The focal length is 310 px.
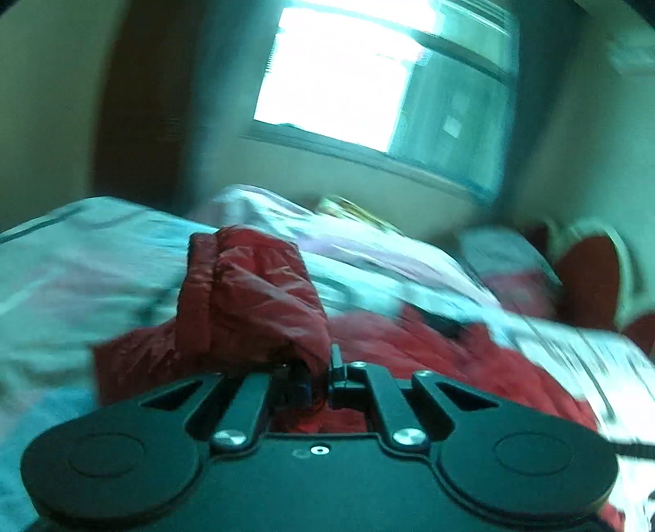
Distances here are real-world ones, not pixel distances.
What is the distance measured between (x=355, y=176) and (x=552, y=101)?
1489 mm

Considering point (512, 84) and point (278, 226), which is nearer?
point (278, 226)

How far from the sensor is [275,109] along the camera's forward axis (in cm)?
165.3

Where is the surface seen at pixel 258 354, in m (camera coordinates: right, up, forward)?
(-0.023, -0.028, 0.108)

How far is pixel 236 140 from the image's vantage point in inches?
64.08

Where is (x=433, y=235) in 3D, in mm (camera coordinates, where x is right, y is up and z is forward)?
(705, 263, 1818)

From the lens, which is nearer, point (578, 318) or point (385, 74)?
point (578, 318)

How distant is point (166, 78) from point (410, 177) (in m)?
1.632

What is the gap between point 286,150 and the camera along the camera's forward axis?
165.2 centimetres

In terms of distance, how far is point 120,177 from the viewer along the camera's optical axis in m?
1.691

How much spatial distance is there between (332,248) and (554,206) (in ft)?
5.770

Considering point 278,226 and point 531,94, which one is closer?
point 278,226

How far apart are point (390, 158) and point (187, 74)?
1.339m

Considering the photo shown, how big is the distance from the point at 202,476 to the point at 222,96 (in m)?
1.811

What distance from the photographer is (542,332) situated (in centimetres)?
55.0

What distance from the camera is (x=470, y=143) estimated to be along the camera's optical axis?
1.654 metres

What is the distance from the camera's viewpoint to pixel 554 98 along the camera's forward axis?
4.321 ft

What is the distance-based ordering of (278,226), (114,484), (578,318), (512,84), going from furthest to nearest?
(512,84) > (578,318) > (278,226) > (114,484)

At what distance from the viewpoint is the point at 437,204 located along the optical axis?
174.9 cm

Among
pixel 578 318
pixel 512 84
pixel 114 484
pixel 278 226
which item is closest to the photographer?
pixel 114 484

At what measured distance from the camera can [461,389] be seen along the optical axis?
82 mm

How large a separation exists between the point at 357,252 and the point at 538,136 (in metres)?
1.733

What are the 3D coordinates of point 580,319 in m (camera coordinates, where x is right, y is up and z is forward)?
(1.289, -0.212, 1.104)
